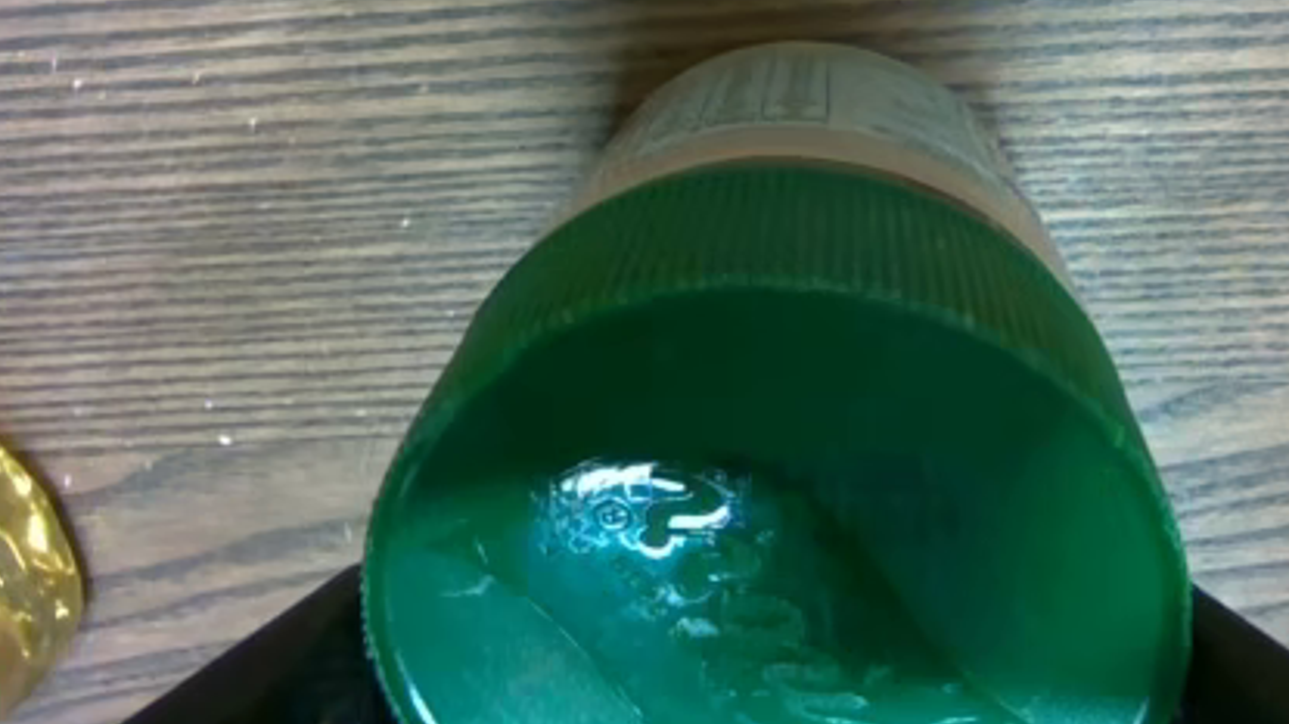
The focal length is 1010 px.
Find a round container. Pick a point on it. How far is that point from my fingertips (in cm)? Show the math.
Where the fingertips would meet: pixel (790, 627), depth ~ 9.5 cm
Round container: pixel (778, 576), depth ~ 7.4 cm
Ahead = object depth - fingertip depth = 7.4 - 9.5 = -2.1 cm
Right of the fingertips ~ -0.1 cm
Down from the fingertips ~ -1.1 cm
Total distance = sqrt(ahead**2 + right**2 + down**2) = sqrt((-2.1)**2 + (-0.1)**2 + (-1.1)**2) = 2.4 cm
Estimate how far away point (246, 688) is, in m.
0.068
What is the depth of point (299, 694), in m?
0.072
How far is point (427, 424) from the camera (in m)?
0.071
